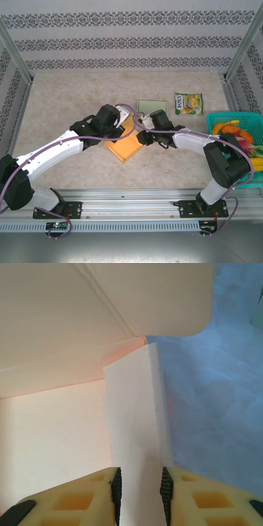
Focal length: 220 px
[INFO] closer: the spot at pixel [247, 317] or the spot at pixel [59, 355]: spot at pixel [59, 355]
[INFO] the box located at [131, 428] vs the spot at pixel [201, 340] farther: spot at pixel [201, 340]
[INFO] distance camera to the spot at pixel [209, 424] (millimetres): 134
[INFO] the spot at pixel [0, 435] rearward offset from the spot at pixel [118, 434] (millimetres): 59
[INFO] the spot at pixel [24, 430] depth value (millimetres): 171
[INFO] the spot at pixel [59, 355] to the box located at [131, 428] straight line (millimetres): 54
